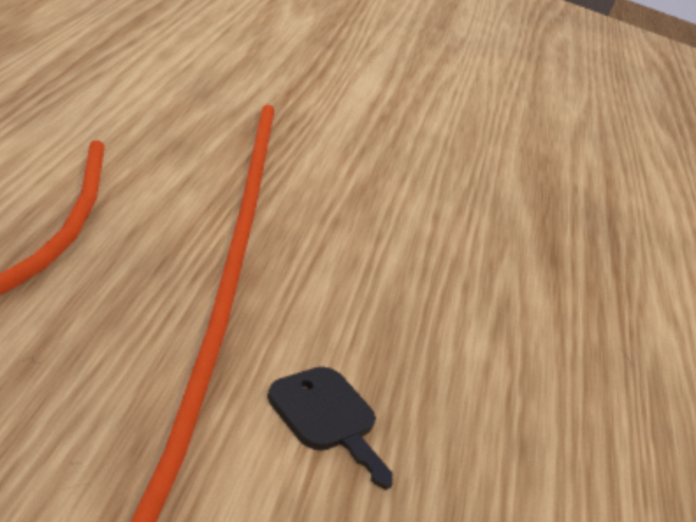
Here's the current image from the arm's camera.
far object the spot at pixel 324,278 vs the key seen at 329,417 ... The spot at pixel 324,278.
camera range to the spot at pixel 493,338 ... 34 cm.
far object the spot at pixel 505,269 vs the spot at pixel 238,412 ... The spot at pixel 505,269.
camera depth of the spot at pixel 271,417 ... 27 cm.
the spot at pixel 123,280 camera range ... 30 cm.
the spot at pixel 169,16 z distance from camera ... 49 cm.
